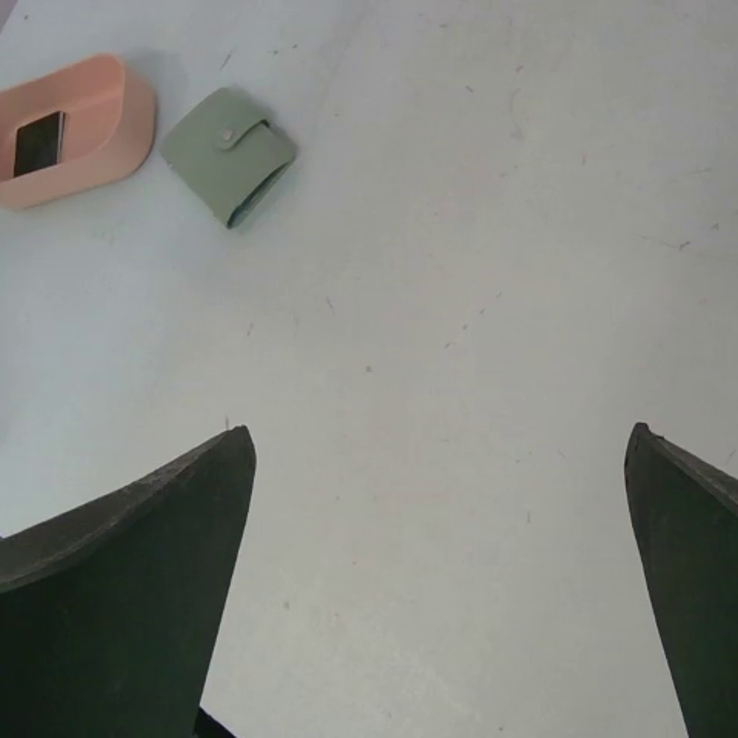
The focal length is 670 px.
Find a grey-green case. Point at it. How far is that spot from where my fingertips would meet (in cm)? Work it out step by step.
Where the fingertips would meet: at (436, 444), depth ≈ 14.9 cm
Grey-green case: at (228, 152), depth ≈ 51.2 cm
Ahead = object depth - fingertip depth = 51.2 - 14.9 = 36.3 cm
Right of the fingertips ≈ -16.6 cm
Down from the fingertips ≈ -18.4 cm
Total distance = √(ahead² + right² + down²) = √(36.3² + (-16.6)² + (-18.4)²) = 44.0 cm
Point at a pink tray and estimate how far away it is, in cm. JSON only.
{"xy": [96, 91], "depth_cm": 59.3}
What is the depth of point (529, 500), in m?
0.388
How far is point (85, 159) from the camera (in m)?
0.529
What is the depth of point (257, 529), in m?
0.446
